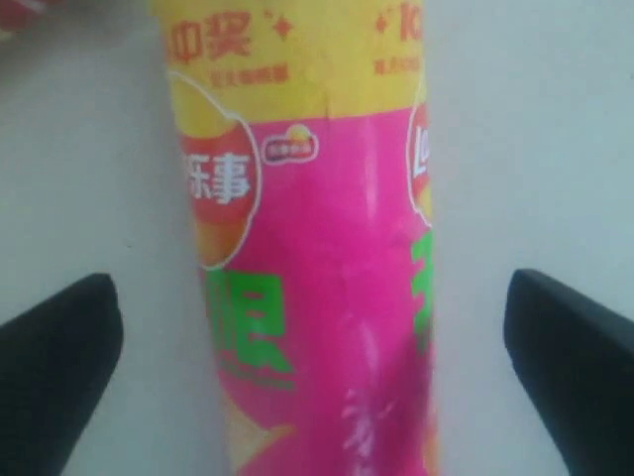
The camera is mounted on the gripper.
Q1. how far is the spot at (95,241) from the spot at (137,22) in real life
Give it in millimeters.
A1. 74 millimeters

Q2. Work out how far the spot at (95,241) is from the camera's viewpoint. Give it in millimeters.
A2. 169 millimeters

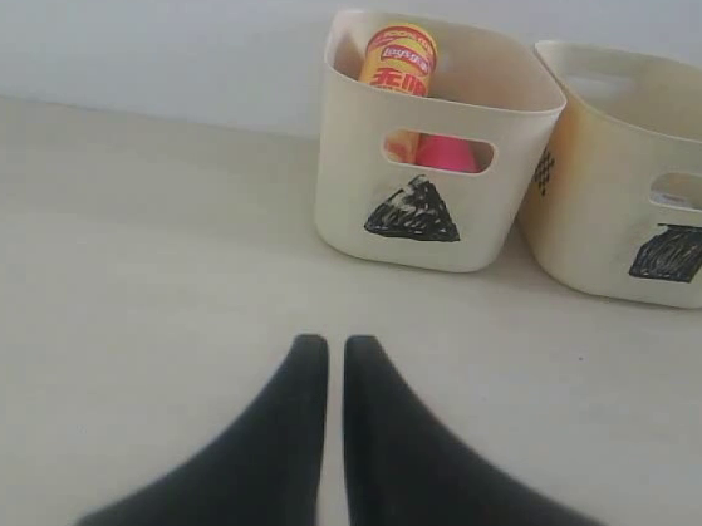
Q3. how far is the spot at (433,453) from the spot at (197,118) in real life
Give it in millimeters.
A3. 632 millimeters

Q4. Work out how far the spot at (102,335) is from the camera's viewpoint. Give it in millimeters.
A4. 376 millimeters

